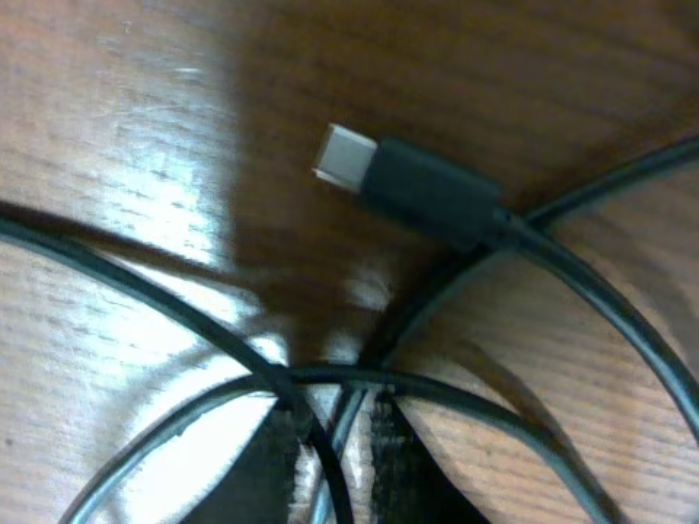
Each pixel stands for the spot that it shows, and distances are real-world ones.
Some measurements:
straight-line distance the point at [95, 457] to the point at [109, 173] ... 72 millimetres
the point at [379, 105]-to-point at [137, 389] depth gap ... 25 millimetres
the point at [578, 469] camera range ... 112 millimetres
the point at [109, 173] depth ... 79 millimetres
